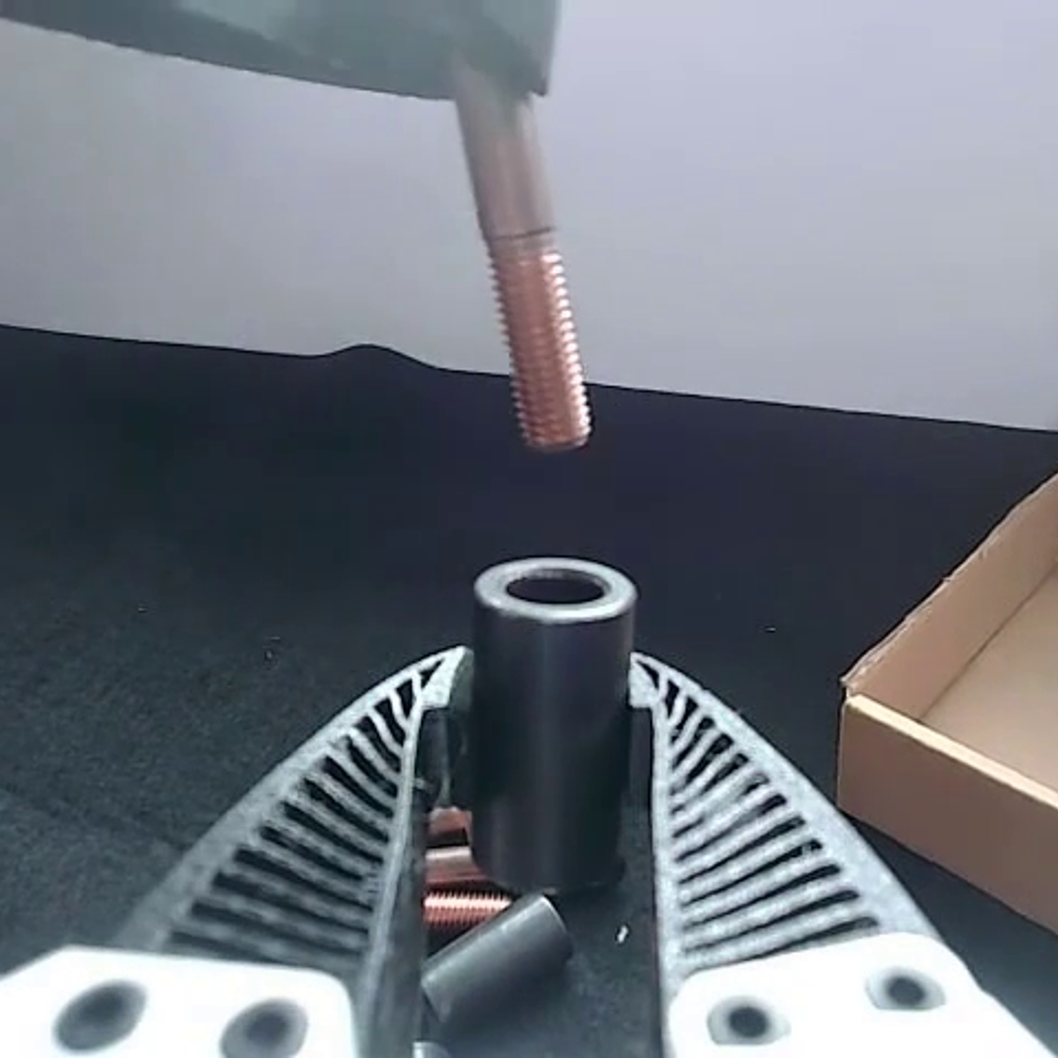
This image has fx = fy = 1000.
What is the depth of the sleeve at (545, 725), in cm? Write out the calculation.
Actual span ≈ 1.9 cm
Opposite edges: (472, 722), (628, 730)
Span in the image = √((628 − 472)² + (730 − 722)²) = 156 px
Depth = focal length × actual span / span in the image = 1000 × 1.9 / 156 = 12.2 cm
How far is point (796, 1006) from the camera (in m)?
0.075
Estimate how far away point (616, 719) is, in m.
0.122
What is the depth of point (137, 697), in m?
0.332
